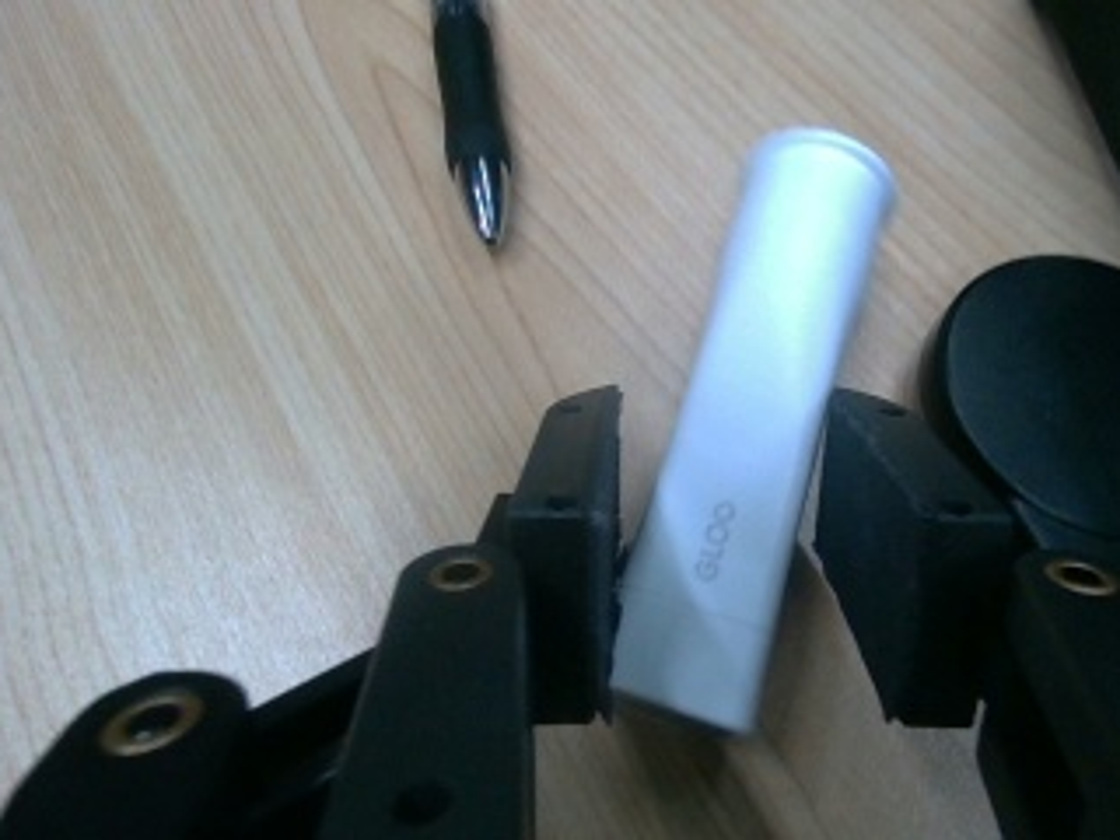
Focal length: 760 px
**Ignore everything else; how wide is the silver-white glue stick at column 771, row 400 in centimetres?**
Probably around 1.7 cm.

**What's the z-distance of the black round disc at column 1083, row 393 from the camera in centimetres?**
Roughly 11.2 cm from the viewpoint.

